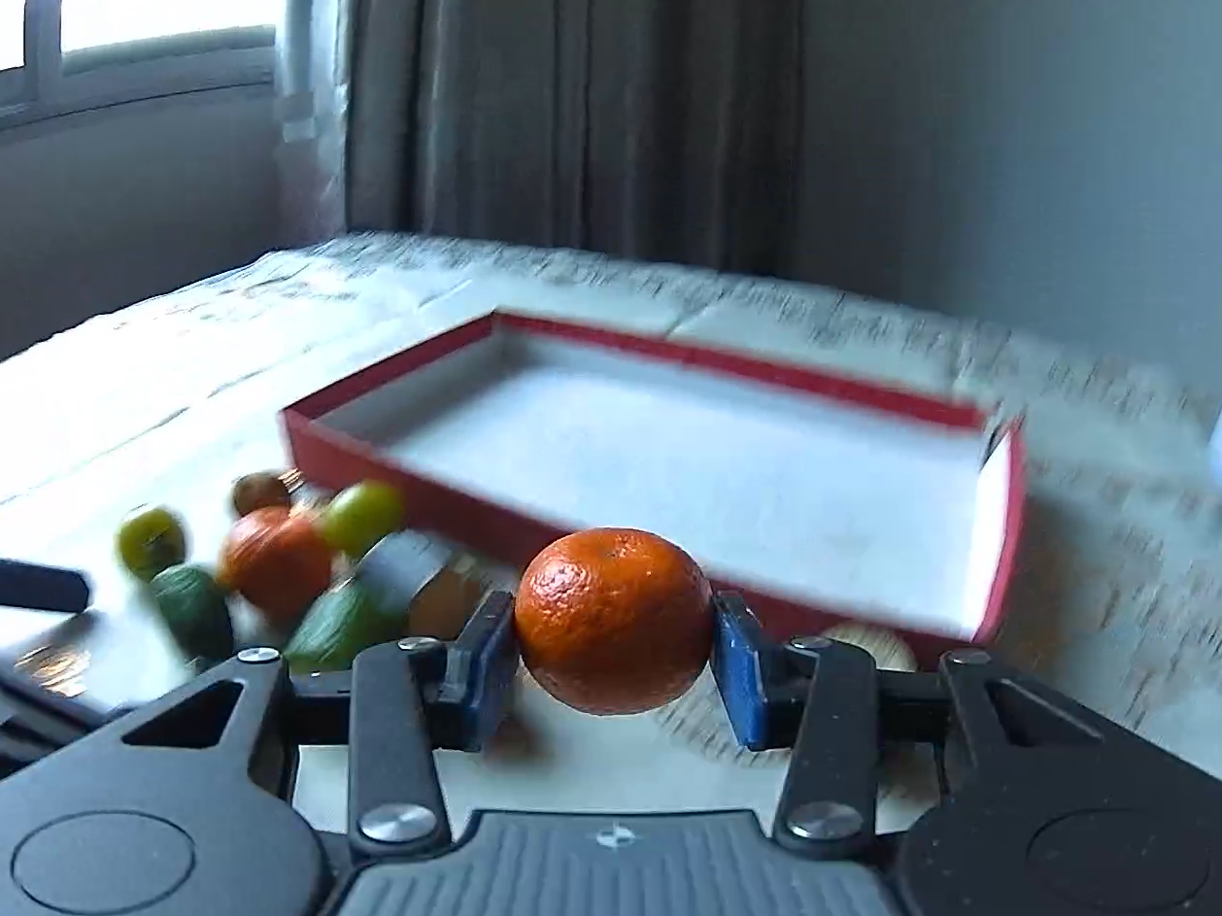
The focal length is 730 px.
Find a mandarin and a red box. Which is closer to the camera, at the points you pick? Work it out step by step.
Mandarin: at (613, 618), depth ≈ 11.7 cm
Red box: at (1003, 534), depth ≈ 26.2 cm
Compare the depths: 11.7 < 26.2
Closer: mandarin
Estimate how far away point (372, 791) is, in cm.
6.2
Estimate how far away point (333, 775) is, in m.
0.186
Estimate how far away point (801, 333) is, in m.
0.542
